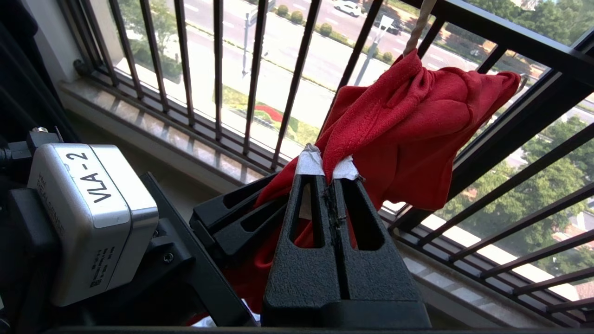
Input: If I'm looking through this camera, how far away is the spot at (82, 100)?
Output: Approx. 1.36 metres
Input: Does the spot at (186, 170) lie beyond 2.8 metres of the camera?
Output: Nope
Input: Distance of the spot at (181, 189) from the lens?
Output: Approx. 1.45 metres
Input: Would the spot at (429, 298) be more than 3 metres from the camera in this shot?
Output: Nope
Input: What is the true 3D distance from the spot at (429, 298) to the spot at (229, 177)?
Output: Approx. 0.97 metres
Input: Tell me if the spot at (287, 152) is nearer to the camera than 0.52 metres.
Output: Nope
Input: What distance separates the spot at (229, 177) from the camera?
Output: Approx. 1.27 metres
Input: What distance separates the spot at (195, 151) from the spot at (287, 152)?
Output: Approx. 0.40 metres
